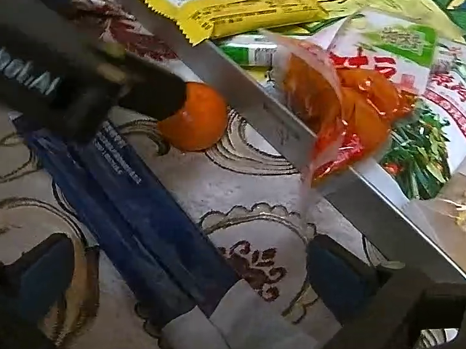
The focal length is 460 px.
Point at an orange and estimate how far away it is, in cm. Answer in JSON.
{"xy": [201, 114], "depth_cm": 21.2}
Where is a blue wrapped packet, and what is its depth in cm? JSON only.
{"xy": [149, 225], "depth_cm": 18.1}
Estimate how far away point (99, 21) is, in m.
0.279
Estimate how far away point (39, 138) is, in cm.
21.1
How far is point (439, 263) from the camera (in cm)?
14.8
